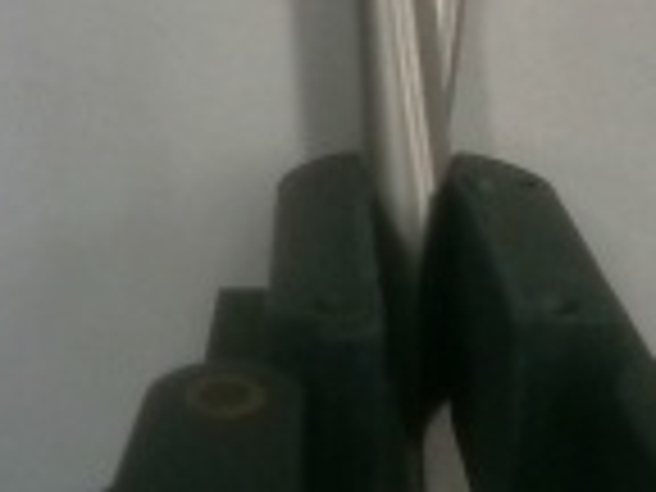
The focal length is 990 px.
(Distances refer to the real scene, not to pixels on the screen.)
From the spot at pixel (653, 70) to the spot at pixel (107, 230) it is 6.6 centimeters.
Relative to the camera, the spot at pixel (38, 175) sits at a depth of 10.9 centimeters.
Comparing the spot at pixel (107, 230) with the spot at pixel (239, 421), the nearer to the camera is the spot at pixel (239, 421).
